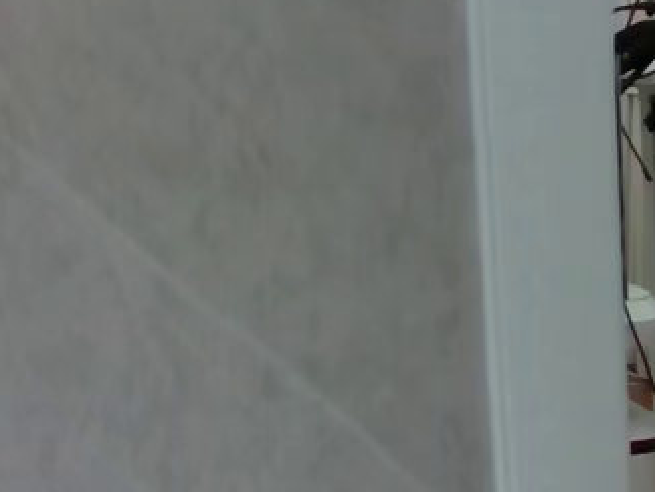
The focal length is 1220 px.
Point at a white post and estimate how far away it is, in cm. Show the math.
Position in the image: (546, 235)
Opposite edges: (479, 235), (616, 230)
Span in pixels = sqrt((616 - 479)**2 + (235 - 230)**2) = 137 px
Physical span ~ 5.5 cm
Depth = focal length * physical span / span in pixels = 1220 * 5.5 / 137 = 49.0 cm
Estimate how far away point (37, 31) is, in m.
0.465
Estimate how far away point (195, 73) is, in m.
0.479
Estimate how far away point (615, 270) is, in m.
0.509
